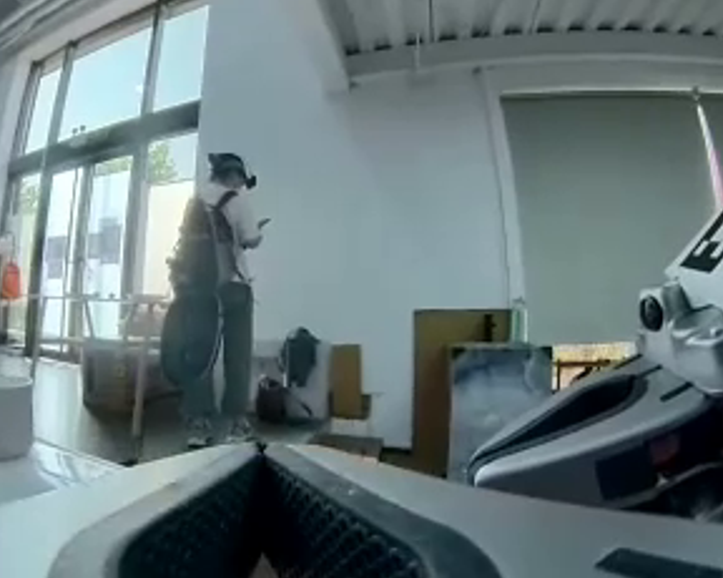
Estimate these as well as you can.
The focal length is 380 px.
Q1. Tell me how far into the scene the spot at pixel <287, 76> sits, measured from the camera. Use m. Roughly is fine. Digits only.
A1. 3.1

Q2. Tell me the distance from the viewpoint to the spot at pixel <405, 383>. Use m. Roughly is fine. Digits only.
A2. 2.8

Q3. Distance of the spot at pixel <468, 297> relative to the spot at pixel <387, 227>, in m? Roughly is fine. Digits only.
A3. 0.8

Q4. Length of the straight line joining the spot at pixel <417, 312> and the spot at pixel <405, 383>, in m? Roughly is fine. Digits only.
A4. 0.5

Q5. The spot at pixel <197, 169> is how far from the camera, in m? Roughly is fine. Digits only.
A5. 3.2

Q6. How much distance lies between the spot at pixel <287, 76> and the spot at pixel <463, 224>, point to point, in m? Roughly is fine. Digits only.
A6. 2.0

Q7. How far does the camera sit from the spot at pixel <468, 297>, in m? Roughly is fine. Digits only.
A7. 2.8

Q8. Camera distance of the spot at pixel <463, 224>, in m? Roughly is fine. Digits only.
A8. 2.8

